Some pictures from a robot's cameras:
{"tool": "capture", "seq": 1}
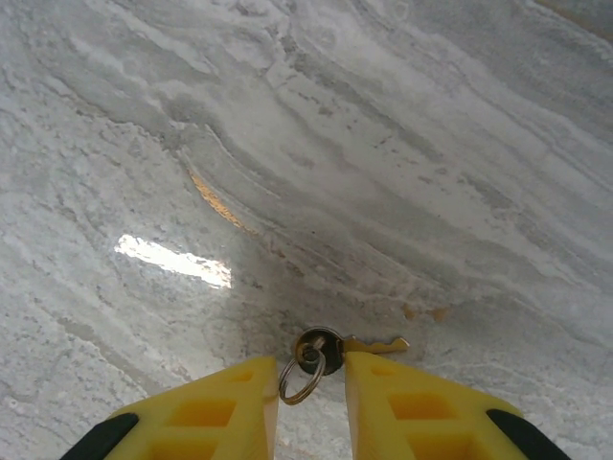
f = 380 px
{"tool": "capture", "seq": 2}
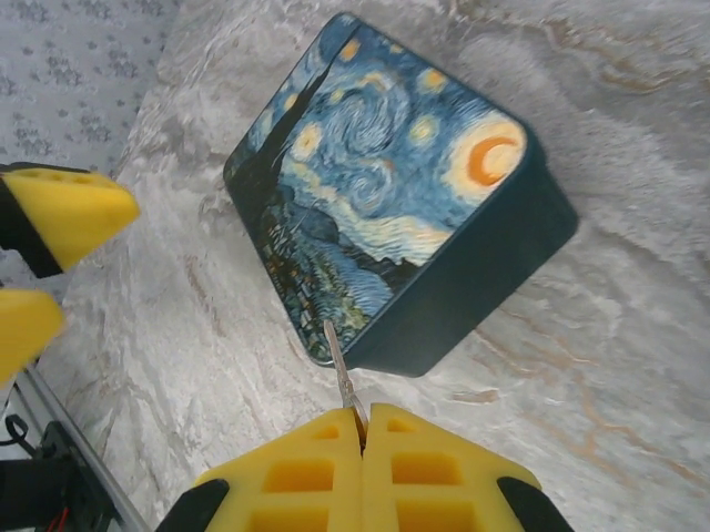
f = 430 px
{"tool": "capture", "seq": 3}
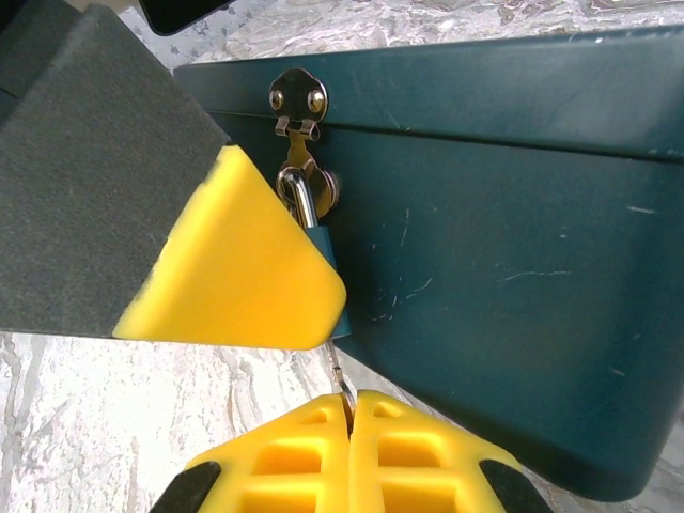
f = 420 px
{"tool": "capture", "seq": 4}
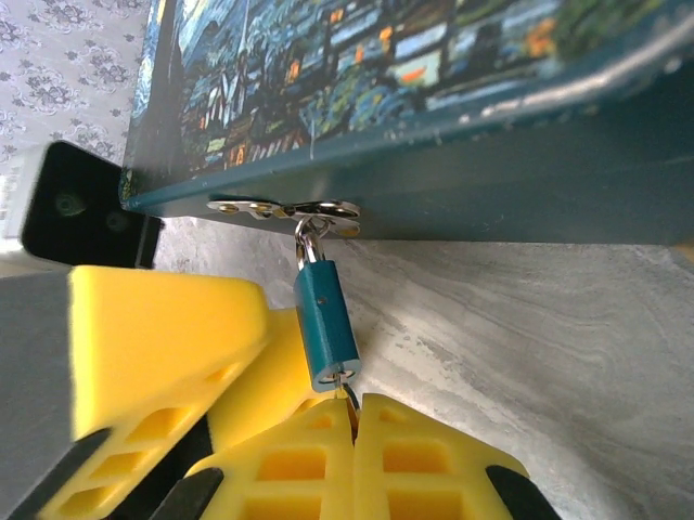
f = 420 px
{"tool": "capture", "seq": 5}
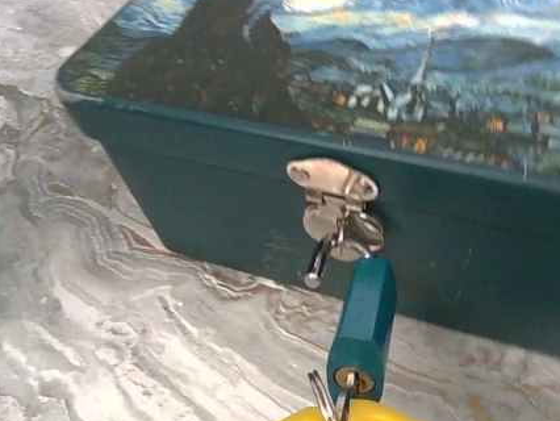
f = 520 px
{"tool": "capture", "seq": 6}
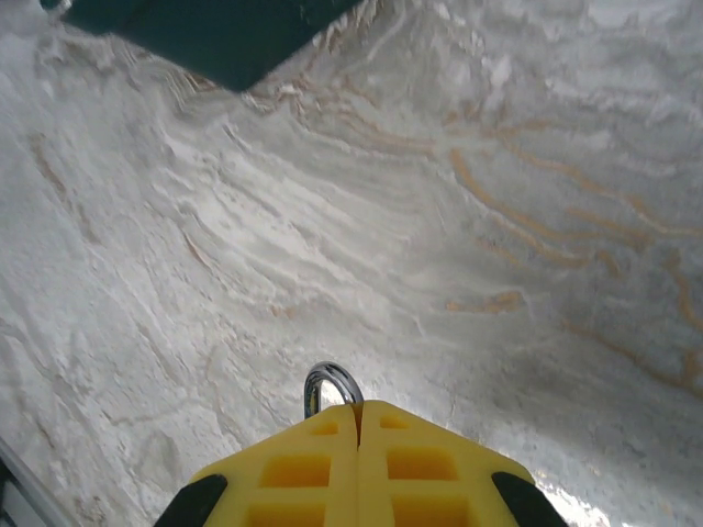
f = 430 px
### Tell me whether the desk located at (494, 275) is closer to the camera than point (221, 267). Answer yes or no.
yes

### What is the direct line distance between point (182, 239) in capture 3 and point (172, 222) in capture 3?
approx. 3 mm

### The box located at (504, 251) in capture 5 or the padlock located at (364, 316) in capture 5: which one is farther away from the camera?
the box

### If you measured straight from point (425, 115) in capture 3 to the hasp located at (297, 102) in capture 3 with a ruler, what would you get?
approx. 35 mm

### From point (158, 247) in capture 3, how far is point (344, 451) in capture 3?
approx. 43 mm

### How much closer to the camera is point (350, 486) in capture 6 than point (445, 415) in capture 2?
161 mm

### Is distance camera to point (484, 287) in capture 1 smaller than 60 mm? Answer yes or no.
no

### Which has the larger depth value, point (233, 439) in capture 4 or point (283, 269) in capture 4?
point (283, 269) in capture 4

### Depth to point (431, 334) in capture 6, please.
approx. 141 mm

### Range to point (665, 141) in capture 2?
approx. 194 mm

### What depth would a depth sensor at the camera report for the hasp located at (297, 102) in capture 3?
approx. 96 mm

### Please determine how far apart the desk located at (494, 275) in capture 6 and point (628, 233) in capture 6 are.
approx. 37 mm

